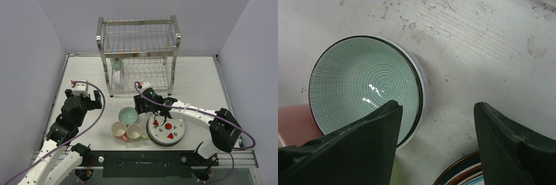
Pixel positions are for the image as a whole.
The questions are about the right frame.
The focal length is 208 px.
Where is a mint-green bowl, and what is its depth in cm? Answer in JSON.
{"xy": [365, 84], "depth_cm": 24.4}
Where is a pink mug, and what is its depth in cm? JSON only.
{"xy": [283, 120], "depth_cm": 19.5}
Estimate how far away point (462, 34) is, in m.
0.235
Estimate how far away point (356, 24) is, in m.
0.260
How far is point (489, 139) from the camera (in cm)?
10.7
